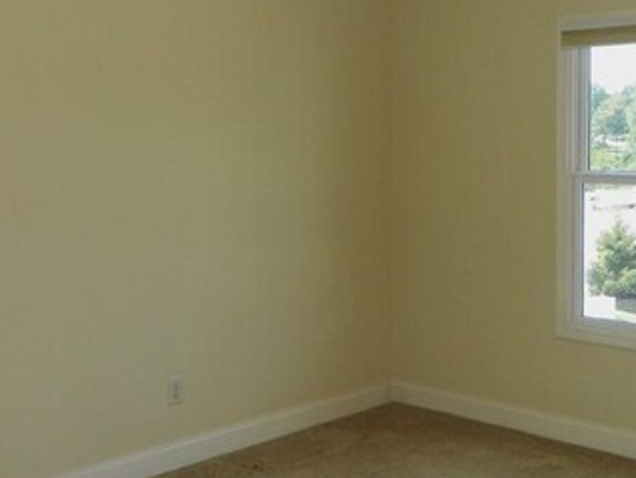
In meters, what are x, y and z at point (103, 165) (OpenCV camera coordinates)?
(-0.86, -0.30, 3.79)

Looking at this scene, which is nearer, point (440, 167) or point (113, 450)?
point (113, 450)

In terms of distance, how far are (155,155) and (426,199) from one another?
152 cm

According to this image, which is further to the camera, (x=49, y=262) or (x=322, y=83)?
(x=322, y=83)

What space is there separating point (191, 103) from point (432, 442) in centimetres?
192

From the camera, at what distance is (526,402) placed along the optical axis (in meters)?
4.45

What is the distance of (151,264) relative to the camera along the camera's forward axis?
3977mm

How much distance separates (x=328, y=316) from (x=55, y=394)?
1461 mm

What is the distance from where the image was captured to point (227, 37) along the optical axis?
414 centimetres

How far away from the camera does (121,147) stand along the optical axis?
3832 millimetres

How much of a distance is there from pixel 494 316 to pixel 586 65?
1321mm

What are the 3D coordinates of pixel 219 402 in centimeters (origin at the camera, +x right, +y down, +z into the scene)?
(-44, 74, 427)

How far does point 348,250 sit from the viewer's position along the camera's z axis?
4.78 meters

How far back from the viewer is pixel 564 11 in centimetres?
411

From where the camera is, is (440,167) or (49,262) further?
(440,167)

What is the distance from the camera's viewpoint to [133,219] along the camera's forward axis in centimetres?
390

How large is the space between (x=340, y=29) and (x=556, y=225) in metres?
1.49

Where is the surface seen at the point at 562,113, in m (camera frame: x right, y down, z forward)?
(1.14, -0.59, 4.16)

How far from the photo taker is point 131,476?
396 cm

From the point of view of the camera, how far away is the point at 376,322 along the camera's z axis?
4952mm

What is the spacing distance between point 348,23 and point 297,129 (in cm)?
65
